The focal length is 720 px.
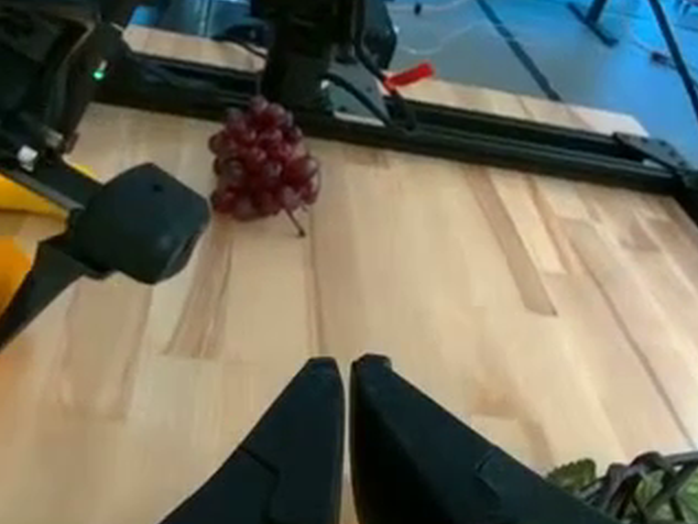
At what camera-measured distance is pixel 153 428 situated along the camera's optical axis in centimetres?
33.1

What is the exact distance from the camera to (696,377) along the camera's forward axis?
1.531 ft

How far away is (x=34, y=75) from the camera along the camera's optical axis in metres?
0.26

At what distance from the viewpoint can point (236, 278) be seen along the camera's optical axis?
1.433 ft

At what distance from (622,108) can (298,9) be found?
2980mm

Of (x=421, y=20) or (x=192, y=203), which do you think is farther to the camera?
(x=421, y=20)

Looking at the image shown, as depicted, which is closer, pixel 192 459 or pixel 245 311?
pixel 192 459

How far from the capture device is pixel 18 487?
28.9cm

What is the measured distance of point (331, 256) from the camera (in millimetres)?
478

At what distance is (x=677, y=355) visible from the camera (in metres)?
0.48

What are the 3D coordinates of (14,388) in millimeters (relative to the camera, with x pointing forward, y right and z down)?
(328, -160, 60)

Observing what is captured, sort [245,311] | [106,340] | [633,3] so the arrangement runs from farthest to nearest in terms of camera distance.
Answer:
[633,3]
[245,311]
[106,340]

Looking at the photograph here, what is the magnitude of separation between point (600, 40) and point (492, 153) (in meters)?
3.79

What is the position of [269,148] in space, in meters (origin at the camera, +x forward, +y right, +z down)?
(0.485, -0.055, -0.077)

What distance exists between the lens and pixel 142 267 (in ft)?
0.92

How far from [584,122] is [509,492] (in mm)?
756

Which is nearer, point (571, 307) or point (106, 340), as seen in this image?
point (106, 340)

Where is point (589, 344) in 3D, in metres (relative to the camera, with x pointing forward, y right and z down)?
(0.468, 0.151, 0.052)

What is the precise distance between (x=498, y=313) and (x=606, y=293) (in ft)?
0.33

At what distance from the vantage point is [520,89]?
3.10 m

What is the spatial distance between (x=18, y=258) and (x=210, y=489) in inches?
11.92

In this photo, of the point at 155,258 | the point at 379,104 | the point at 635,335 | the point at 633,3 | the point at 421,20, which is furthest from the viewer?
the point at 633,3
